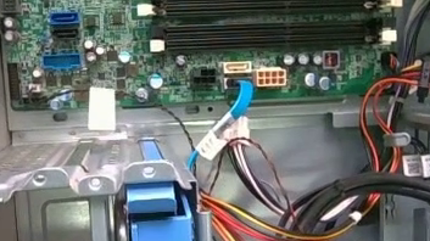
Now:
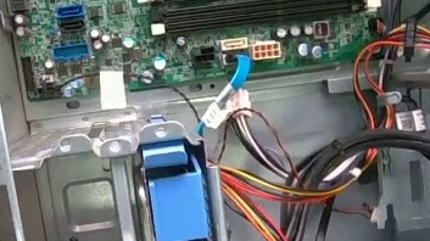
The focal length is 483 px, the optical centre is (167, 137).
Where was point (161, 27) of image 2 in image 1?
[160, 43]
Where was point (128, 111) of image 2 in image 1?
[118, 129]
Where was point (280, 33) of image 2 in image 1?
[287, 60]
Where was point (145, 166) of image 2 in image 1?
[128, 206]
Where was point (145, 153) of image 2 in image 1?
[129, 194]
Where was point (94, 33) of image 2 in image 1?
[88, 44]
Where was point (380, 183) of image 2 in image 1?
[381, 229]
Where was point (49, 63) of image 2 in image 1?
[37, 72]
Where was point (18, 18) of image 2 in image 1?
[8, 21]
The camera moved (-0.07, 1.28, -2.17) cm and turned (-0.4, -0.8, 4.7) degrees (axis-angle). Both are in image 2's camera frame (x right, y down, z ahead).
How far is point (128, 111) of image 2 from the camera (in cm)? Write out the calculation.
Match in image 1: (118, 129)
Lens distortion: small
With the camera's turn undone = (118, 129) rotated by (0.4, 0.8, -4.7) degrees = (124, 129)
Shift in y = 129 - 111 = 18 px
Pixels from centre = 129 - 137 = -8 px
Depth = (focal length · move down - pixels from centre · move ahead) / shift = (483 · 1.28 - (-8) · (-2.17)) / 18 = (618.24 - 17.36) / 18 = 600.88 / 18 = 33.4 cm
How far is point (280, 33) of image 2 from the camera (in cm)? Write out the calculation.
Match in image 1: (287, 60)
Lens distortion: small
With the camera's turn undone = (287, 60) rotated by (0.4, 0.8, -4.7) degrees = (287, 46)
Shift in y = 46 - 33 = 13 px
Pixels from centre = 46 - 137 = -91 px
Depth = (focal length · move down - pixels from centre · move ahead) / shift = (483 · 1.28 - (-91) · (-2.17)) / 13 = (618.24 - 197.47) / 13 = 420.77 / 13 = 32.4 cm
